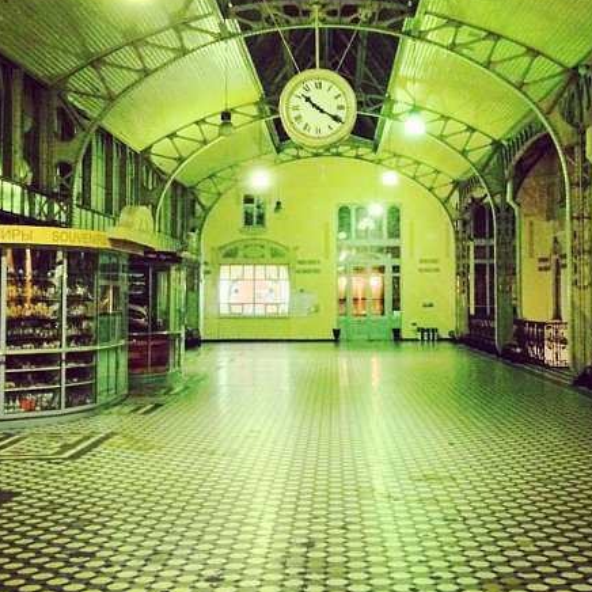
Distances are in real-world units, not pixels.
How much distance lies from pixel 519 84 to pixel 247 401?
7666mm

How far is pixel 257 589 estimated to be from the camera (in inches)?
169

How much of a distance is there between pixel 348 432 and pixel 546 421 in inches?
109

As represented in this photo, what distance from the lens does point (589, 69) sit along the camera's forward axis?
1255 cm

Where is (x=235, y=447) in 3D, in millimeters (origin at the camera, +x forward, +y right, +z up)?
(8410, -653, -1645)

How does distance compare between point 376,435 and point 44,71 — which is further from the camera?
point 44,71

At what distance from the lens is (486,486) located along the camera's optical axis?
6555 mm

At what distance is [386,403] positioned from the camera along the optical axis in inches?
456

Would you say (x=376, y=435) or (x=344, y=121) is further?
(x=344, y=121)

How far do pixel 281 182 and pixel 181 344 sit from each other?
42.8ft

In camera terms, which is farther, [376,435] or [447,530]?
[376,435]

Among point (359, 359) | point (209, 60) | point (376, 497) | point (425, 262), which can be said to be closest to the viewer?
point (376, 497)

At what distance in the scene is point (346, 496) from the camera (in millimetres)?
6323

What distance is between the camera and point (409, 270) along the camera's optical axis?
2792 centimetres

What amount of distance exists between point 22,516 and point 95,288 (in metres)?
5.38

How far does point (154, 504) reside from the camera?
6.13 metres

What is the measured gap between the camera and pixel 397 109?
2007 cm

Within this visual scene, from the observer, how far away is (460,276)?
84.6 feet

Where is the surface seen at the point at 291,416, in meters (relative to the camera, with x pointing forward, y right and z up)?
(10.49, -0.06, -1.64)

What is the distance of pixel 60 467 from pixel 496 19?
976 cm

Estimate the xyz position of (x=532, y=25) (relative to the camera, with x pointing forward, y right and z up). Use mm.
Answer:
(12149, 3909, 4469)

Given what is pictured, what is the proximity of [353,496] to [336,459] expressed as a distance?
4.63 feet

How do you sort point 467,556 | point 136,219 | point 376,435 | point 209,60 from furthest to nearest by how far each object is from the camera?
point 209,60 > point 136,219 > point 376,435 > point 467,556
